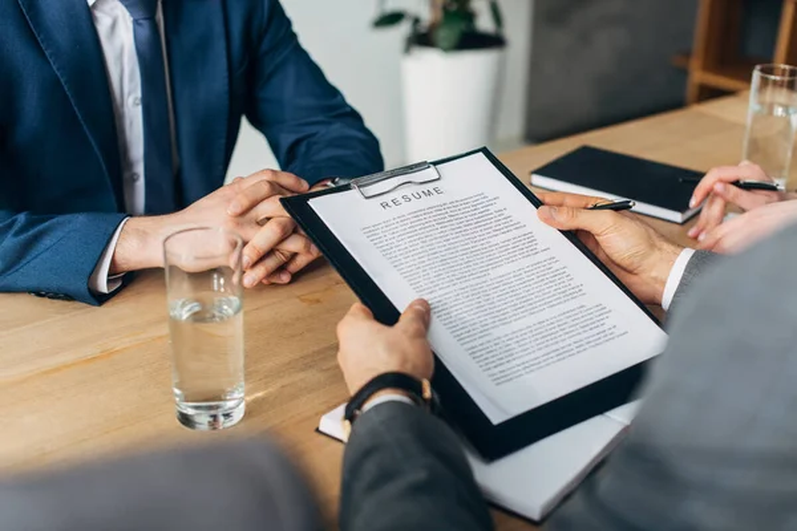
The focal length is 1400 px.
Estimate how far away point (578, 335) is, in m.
1.122
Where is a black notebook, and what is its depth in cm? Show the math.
Pixel: (623, 181)
Edge pixels: (533, 171), (699, 207)
Size in pixels = √((699 − 533)² + (207 − 171)²) = 170 px
Actual size ≈ 18.7 cm
Depth = focal length × actual size ÷ size in pixels = 1400 × 18.7 ÷ 170 = 154.0 cm
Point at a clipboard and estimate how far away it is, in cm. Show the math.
Pixel: (442, 376)
Edge pixels: (320, 190), (575, 424)
Size in pixels = √((575 − 320)² + (424 − 190)²) = 346 px
Actual size ≈ 26.3 cm
Depth = focal length × actual size ÷ size in pixels = 1400 × 26.3 ÷ 346 = 106.4 cm
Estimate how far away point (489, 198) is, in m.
1.233
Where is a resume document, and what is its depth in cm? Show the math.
Pixel: (493, 286)
Edge pixels: (352, 190), (620, 371)
Size in pixels = √((620 − 352)² + (371 − 190)²) = 323 px
Actual size ≈ 26.4 cm
Depth = focal length × actual size ÷ size in pixels = 1400 × 26.4 ÷ 323 = 114.4 cm
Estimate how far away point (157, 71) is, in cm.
153.5
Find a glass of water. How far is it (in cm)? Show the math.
Pixel: (206, 325)
Edge pixels: (201, 230), (211, 429)
Size in pixels = √((211 − 201)² + (429 − 230)²) = 199 px
Actual size ≈ 15.3 cm
Depth = focal length × actual size ÷ size in pixels = 1400 × 15.3 ÷ 199 = 107.6 cm
